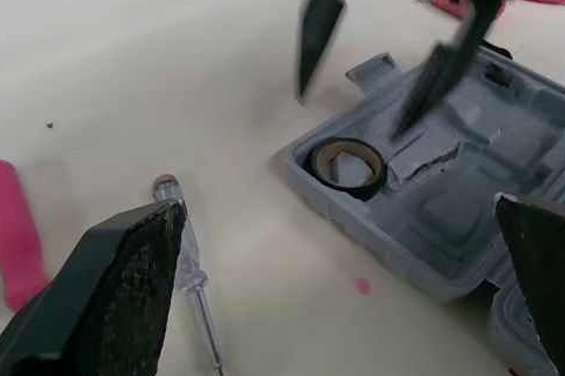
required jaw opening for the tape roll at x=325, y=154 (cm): 4.2
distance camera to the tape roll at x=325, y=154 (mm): 253
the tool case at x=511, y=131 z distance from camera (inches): 11.4
